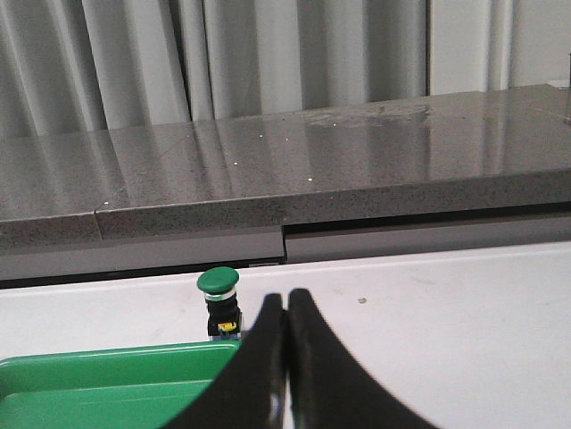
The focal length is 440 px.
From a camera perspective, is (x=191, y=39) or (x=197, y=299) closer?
(x=197, y=299)

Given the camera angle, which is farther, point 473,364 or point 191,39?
point 191,39

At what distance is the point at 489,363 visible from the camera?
373mm

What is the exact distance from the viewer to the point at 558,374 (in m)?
0.35

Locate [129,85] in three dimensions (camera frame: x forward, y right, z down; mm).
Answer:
(1151, -398, -309)

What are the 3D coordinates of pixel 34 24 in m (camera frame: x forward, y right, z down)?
(1.086, -0.609, -0.440)

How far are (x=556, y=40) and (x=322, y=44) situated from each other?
53.4 cm

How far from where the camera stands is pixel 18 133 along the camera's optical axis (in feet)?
3.92

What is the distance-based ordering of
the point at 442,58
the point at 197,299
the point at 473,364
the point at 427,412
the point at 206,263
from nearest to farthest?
the point at 427,412 → the point at 473,364 → the point at 197,299 → the point at 206,263 → the point at 442,58

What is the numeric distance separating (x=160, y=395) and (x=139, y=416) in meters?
0.02

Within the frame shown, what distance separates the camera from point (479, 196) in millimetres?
517

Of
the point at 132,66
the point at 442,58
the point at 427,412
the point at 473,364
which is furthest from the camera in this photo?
the point at 132,66

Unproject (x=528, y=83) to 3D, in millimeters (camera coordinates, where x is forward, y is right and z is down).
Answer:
(1047, 581, -284)

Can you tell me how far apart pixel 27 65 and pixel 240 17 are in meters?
0.55

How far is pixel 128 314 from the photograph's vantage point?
502mm

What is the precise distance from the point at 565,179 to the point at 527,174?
0.139ft

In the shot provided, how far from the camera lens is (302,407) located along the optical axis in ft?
0.22

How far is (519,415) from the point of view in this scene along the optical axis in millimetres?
322

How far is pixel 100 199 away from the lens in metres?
0.59

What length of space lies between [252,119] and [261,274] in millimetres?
598

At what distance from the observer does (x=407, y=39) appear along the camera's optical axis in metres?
1.05

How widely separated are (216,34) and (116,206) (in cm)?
65.5

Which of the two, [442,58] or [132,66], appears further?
[132,66]
